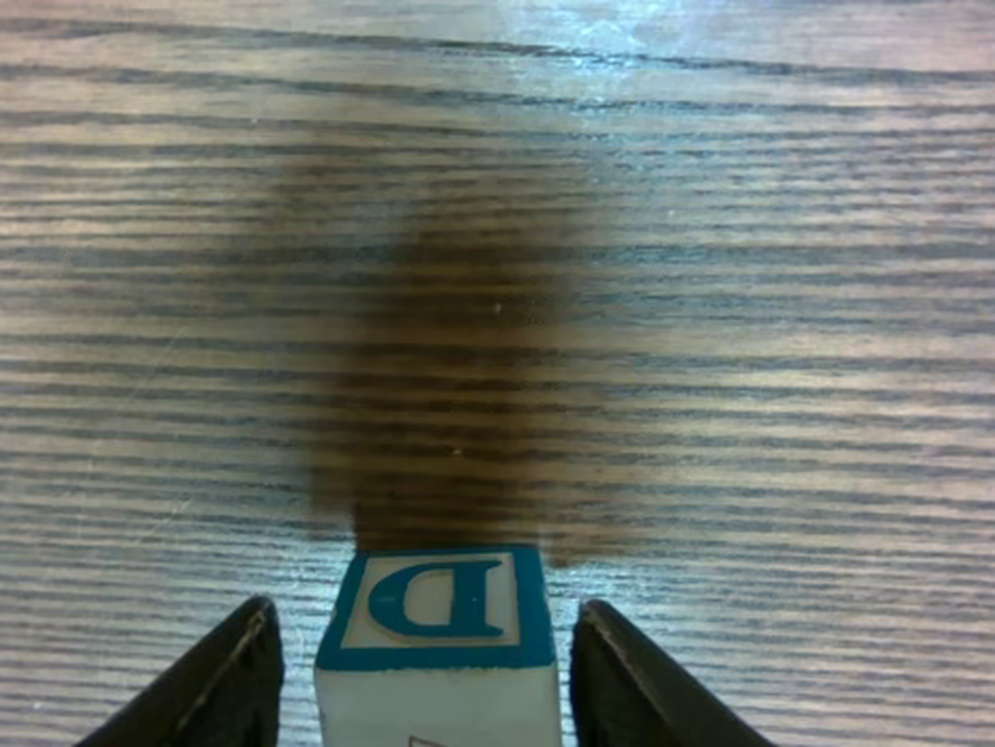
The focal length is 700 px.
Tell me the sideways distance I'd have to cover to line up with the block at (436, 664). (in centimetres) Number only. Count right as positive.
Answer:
0.2
